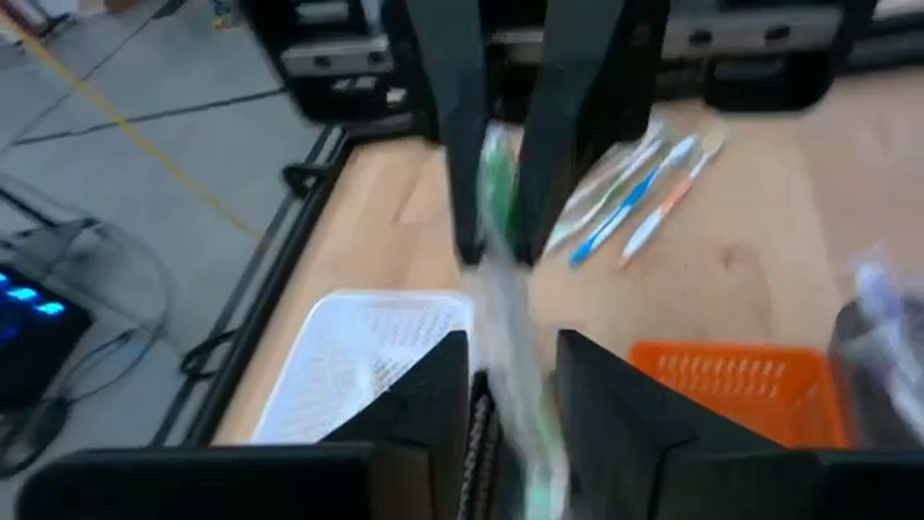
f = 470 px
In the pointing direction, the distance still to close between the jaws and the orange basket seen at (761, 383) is 16.7 cm.
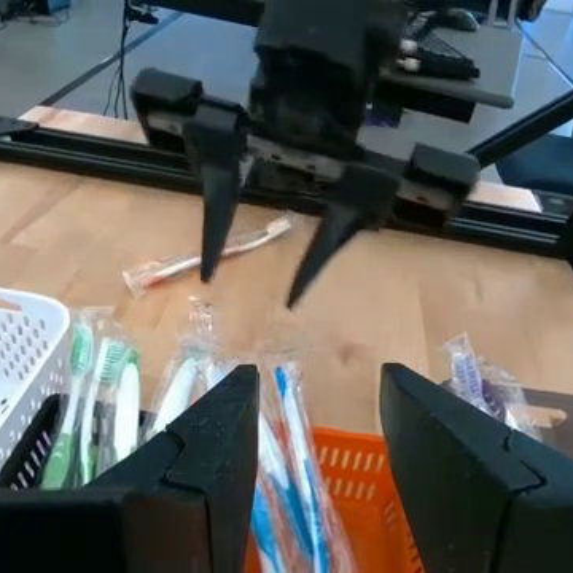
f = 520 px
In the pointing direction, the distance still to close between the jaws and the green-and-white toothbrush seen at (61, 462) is 13.7 cm.
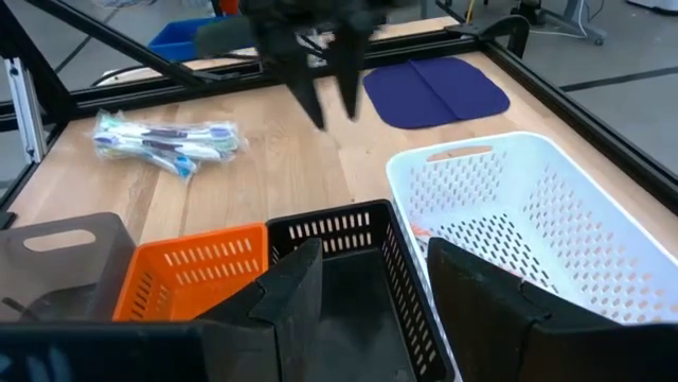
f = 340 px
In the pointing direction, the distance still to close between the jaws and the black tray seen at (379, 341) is 11.2 cm.
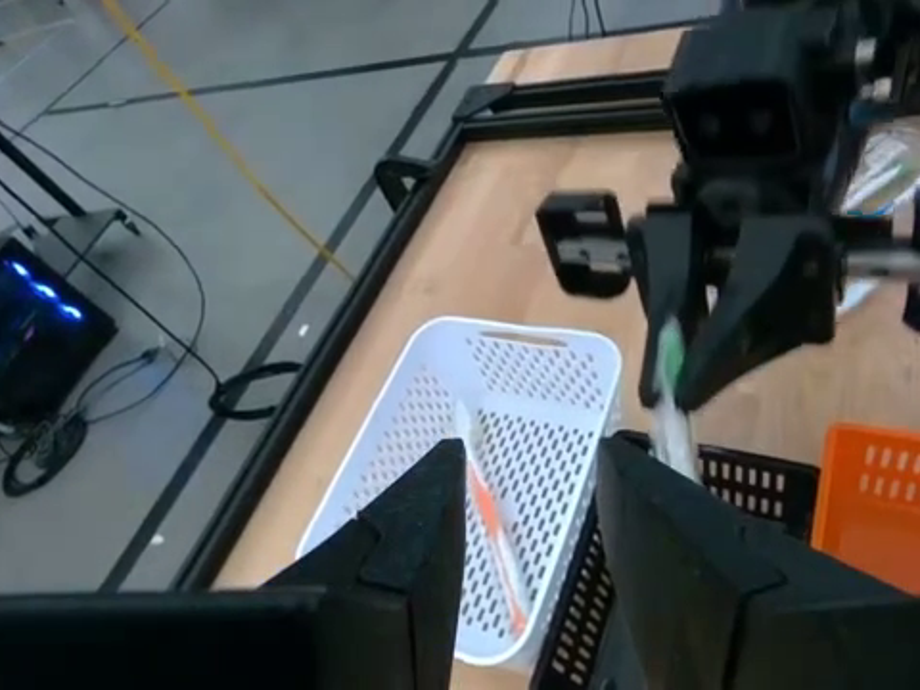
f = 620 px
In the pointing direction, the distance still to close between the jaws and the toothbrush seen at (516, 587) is 20.8 cm.
